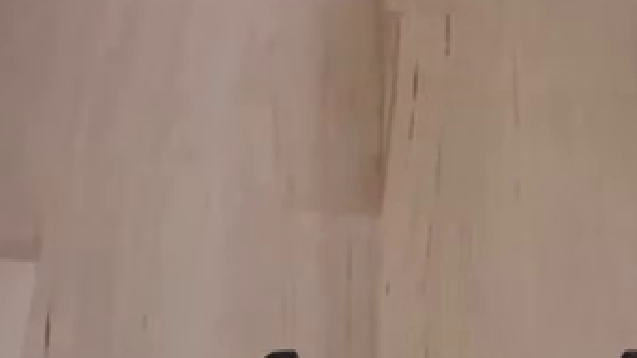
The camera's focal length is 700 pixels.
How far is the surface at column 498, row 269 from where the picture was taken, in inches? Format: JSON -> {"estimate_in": 7.8}
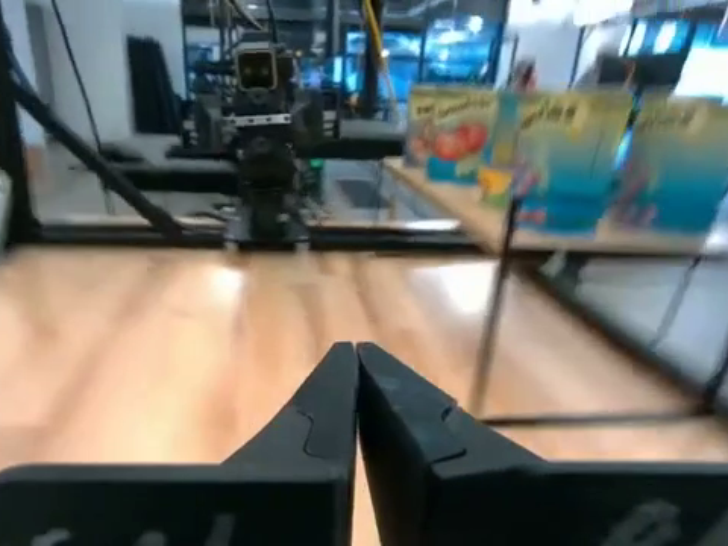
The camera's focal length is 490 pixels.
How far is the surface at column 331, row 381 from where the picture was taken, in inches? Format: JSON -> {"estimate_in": 3.3}
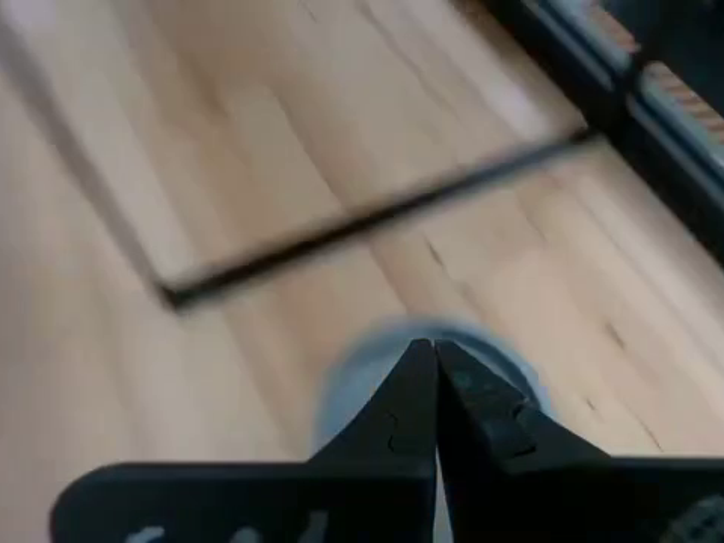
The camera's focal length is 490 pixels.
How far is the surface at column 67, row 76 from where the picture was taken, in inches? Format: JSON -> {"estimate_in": 8.7}
